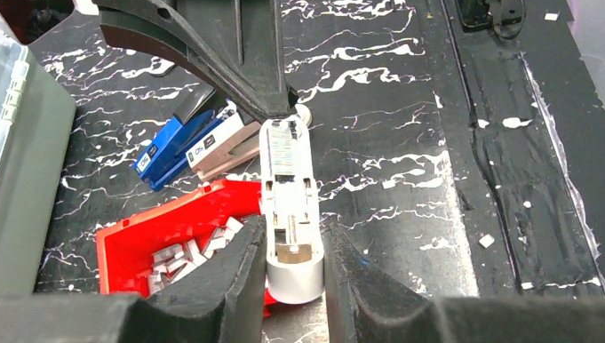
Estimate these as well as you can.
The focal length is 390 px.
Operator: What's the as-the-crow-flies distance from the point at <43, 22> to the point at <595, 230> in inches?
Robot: 17.9 inches.
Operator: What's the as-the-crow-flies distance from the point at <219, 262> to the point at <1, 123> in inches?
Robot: 18.0 inches.
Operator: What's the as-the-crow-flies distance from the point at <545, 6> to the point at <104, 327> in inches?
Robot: 21.7 inches.
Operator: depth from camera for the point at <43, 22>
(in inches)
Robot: 9.0 inches.
